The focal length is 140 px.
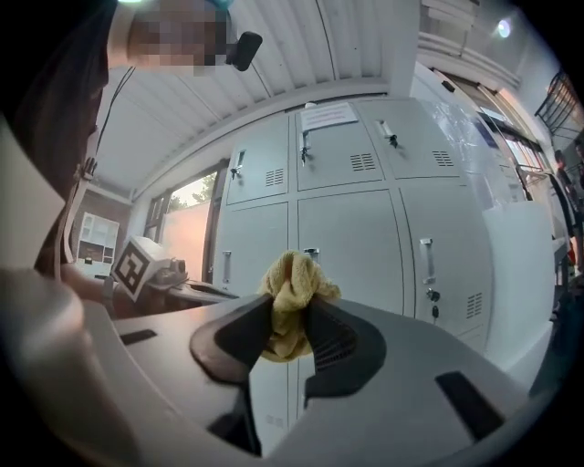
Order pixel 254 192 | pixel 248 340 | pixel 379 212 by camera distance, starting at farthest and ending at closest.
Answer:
pixel 254 192 > pixel 379 212 > pixel 248 340

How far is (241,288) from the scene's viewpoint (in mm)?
402

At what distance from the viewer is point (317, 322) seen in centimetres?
7.8

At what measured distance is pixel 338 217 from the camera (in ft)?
1.172

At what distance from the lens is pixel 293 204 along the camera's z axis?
41.2 cm

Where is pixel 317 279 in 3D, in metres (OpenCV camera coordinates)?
(0.020, 0.037, 0.100)

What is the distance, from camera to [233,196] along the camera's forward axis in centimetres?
50.7

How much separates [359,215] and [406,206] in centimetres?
13.2

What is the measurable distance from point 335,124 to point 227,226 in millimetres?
556

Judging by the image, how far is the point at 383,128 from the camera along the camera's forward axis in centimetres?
36.7

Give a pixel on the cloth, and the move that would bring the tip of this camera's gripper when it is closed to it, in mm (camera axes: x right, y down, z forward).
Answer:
(292, 290), offset (8, -9, -11)

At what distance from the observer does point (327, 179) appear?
395 mm

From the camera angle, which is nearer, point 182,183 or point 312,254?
point 312,254

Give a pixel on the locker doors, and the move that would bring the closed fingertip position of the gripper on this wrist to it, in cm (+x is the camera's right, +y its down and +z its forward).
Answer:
(351, 242), offset (16.1, -2.2, 22.5)

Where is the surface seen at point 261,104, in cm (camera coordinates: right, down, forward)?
(-33.1, -140.3, 120.8)

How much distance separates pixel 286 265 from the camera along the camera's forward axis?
105 millimetres

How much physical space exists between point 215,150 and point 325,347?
7.209 feet

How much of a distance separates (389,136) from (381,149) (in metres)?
0.072

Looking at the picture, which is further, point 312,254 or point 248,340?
point 312,254
